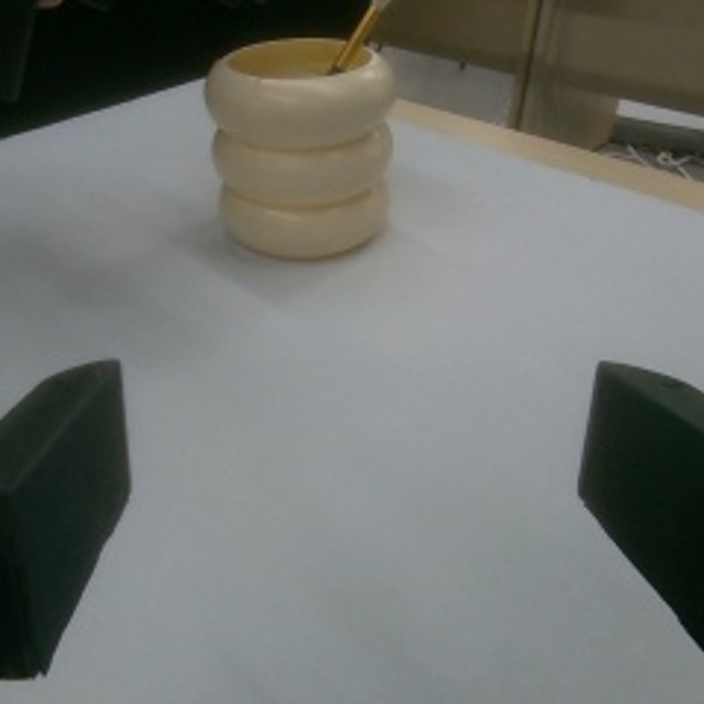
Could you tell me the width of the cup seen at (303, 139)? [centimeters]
9.8
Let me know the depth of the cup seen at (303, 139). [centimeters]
31.7
